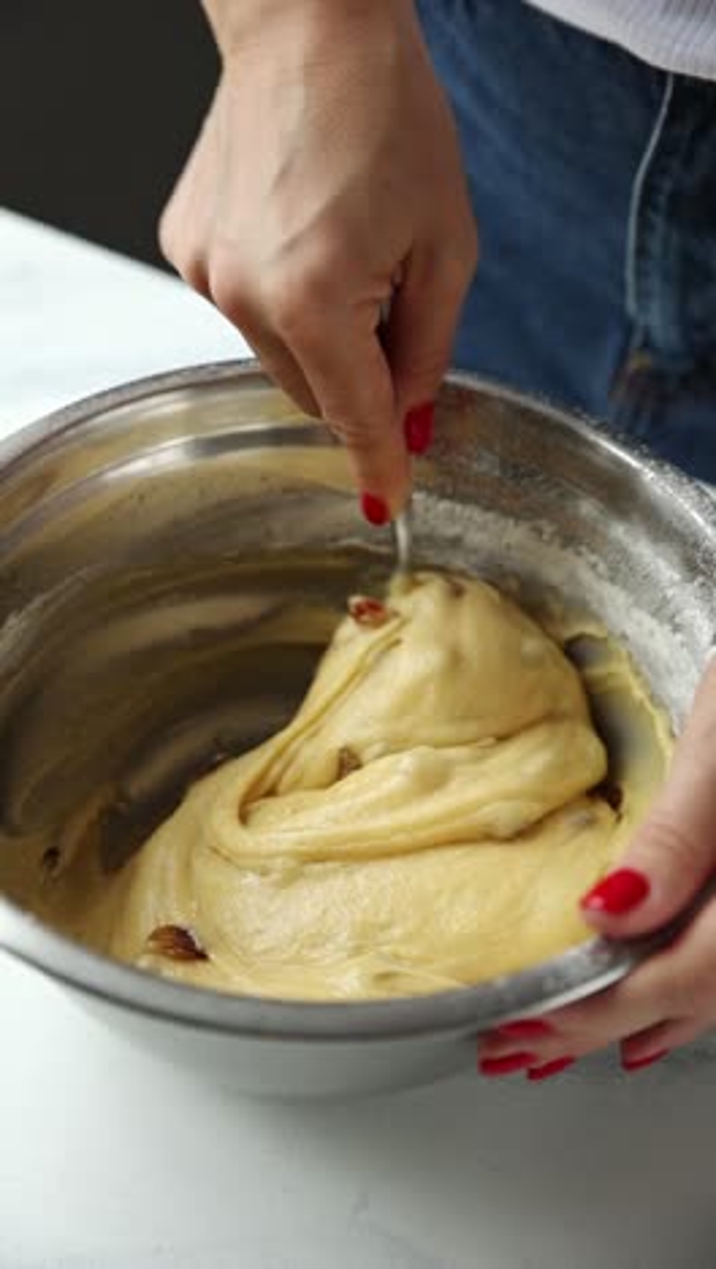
[INFO] the yellow dough at (394,817) camera range: 69.3 cm
